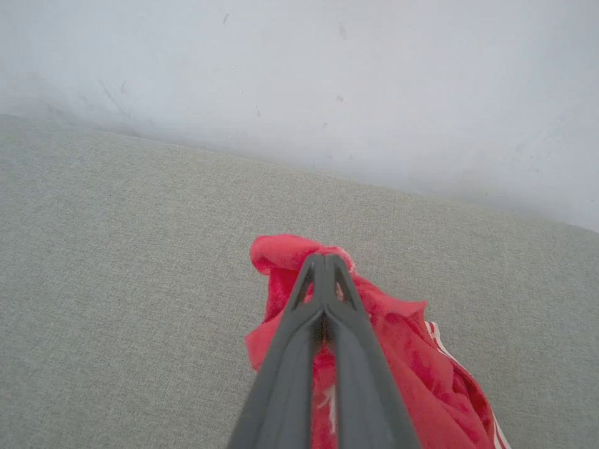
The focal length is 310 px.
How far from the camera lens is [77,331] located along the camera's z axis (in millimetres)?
267

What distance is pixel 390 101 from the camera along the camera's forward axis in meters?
0.405

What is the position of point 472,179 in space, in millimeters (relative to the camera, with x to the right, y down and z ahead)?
(276, -73, 473)

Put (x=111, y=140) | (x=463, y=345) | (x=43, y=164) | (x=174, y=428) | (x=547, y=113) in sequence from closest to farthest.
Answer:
(x=174, y=428) → (x=463, y=345) → (x=547, y=113) → (x=43, y=164) → (x=111, y=140)

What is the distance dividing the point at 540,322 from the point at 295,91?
0.405 m

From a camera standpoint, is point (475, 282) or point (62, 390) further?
point (475, 282)

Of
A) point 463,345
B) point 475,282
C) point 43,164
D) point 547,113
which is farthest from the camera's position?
point 43,164

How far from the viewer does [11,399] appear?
0.781ft

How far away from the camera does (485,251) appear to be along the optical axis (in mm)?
338

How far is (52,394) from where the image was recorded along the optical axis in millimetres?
240

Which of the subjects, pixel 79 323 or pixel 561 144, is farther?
pixel 561 144

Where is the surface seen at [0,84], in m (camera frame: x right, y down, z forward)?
(-0.551, -0.258, 0.580)

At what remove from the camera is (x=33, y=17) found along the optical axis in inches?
17.48

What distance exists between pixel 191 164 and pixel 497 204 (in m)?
0.487

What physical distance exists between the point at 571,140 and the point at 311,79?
14.09 inches

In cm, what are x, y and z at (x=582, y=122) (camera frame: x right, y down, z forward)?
(35.5, -12.9, 35.1)

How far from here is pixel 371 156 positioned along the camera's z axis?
493 mm

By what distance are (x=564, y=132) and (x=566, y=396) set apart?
1.049 ft

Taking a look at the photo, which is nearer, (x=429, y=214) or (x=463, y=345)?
(x=463, y=345)

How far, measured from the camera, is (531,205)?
0.481 meters

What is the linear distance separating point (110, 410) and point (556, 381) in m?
0.372

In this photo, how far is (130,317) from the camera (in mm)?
275

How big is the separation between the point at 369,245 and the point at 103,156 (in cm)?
35.6
